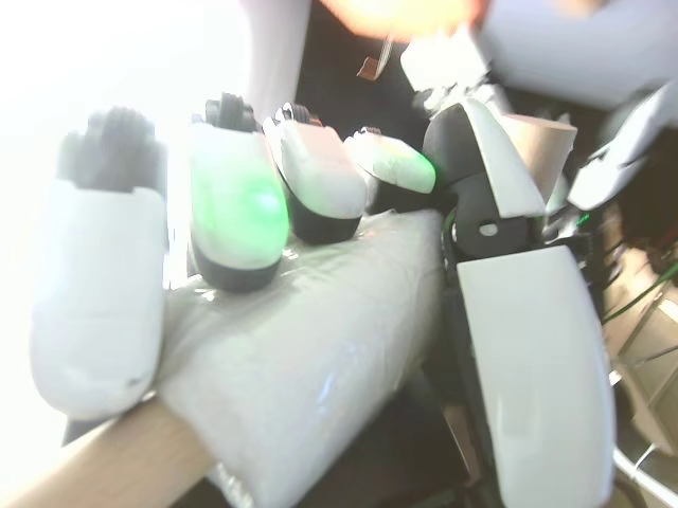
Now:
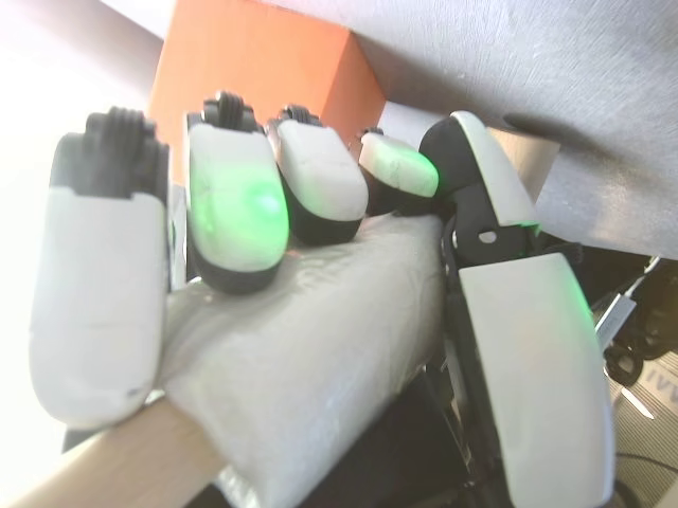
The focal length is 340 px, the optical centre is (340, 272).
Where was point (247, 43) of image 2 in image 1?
out of view
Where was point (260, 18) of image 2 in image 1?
out of view
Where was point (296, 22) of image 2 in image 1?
out of view
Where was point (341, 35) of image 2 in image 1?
out of view
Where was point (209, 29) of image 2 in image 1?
out of view
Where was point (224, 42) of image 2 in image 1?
out of view
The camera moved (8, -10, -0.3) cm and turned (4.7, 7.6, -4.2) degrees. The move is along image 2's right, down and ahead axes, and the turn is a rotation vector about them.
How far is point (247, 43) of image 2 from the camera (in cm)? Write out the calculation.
Same point in image 1: out of view, so can't triangulate
Depth ≈ 15.8 cm
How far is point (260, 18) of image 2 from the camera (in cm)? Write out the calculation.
Same point in image 1: out of view, so can't triangulate
Depth ≈ 15.4 cm
